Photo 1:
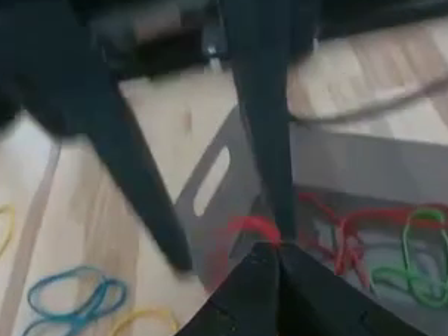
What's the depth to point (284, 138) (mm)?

121 millimetres

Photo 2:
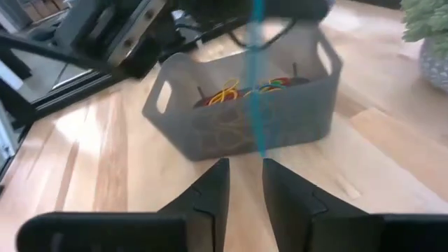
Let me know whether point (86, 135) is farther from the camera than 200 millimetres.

Yes

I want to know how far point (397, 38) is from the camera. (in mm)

325 millimetres

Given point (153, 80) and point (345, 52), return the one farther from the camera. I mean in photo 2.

Point (153, 80)

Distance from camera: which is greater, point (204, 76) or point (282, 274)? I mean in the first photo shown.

Point (204, 76)

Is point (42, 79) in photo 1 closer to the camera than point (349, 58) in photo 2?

Yes

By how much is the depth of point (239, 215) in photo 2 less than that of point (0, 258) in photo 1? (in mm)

179 millimetres

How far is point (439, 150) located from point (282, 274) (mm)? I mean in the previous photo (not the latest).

263 millimetres

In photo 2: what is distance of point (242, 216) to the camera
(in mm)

211 millimetres

